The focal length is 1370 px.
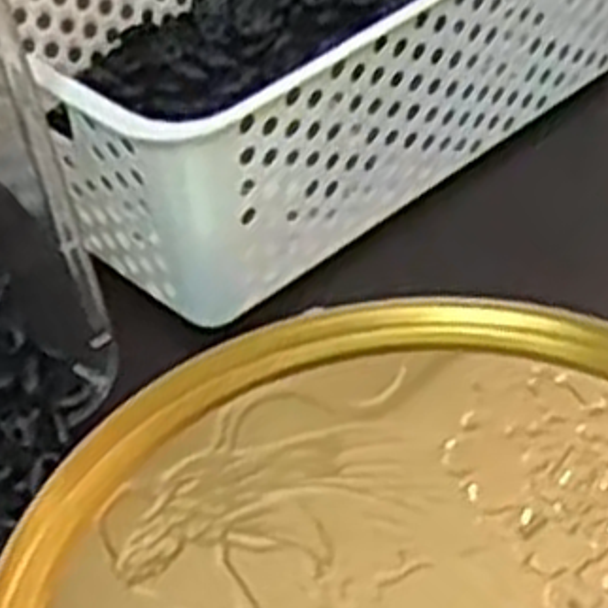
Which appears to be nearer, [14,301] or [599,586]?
[599,586]

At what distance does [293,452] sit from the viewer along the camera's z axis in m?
0.499

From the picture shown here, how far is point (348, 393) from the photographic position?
1.696 feet

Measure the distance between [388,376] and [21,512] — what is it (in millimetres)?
145

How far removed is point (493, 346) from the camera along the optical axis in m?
0.530

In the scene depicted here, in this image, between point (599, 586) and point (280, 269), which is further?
point (280, 269)

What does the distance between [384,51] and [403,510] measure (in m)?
0.175

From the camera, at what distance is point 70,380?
1.708ft

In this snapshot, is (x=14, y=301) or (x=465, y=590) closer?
(x=465, y=590)

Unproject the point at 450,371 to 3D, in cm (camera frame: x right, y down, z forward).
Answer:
(5.6, 2.6, 52.6)

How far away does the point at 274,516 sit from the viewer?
0.480 meters

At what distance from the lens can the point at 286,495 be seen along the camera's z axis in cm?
48.5

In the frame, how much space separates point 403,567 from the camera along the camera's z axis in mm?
460

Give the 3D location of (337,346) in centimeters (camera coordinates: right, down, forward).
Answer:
(1.3, 1.7, 53.3)

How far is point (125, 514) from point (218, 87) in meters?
0.241

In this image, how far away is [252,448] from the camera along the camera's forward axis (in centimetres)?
50.2

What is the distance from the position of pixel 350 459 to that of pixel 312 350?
0.177 feet

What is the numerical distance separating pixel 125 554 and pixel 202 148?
5.70 inches

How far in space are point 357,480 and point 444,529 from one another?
3.7 centimetres

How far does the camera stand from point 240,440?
505mm

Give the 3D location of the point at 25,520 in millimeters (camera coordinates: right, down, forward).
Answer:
(-98, 76, 480)
